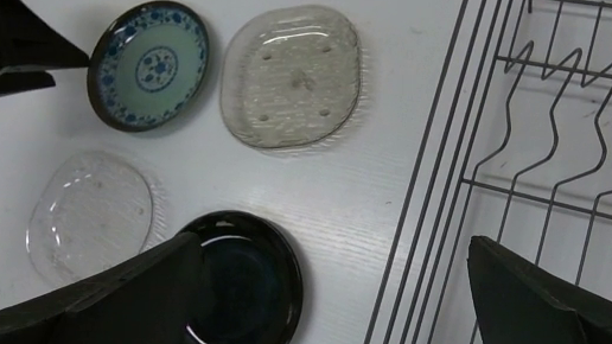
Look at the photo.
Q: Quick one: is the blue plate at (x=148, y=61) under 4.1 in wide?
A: no
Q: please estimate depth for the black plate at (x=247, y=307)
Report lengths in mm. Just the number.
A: 415
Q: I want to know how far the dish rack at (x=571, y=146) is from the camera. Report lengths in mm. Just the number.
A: 377
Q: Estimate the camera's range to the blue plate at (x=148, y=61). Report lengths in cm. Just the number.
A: 51
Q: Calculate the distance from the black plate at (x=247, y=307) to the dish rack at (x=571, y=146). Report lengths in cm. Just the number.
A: 31
